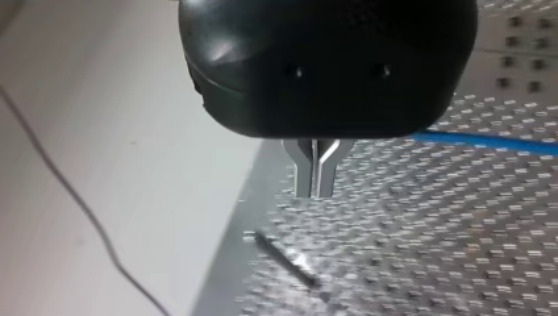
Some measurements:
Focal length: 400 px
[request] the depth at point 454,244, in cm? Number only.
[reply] 38.5
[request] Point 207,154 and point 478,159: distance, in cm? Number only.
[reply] 31.9
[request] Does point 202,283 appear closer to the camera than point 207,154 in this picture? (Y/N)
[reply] Y.
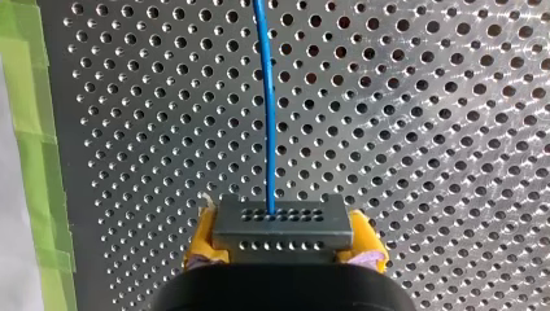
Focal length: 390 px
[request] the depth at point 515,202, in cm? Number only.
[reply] 31.3
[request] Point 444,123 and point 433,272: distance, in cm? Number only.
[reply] 14.0
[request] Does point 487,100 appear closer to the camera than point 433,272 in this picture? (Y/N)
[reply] Y.
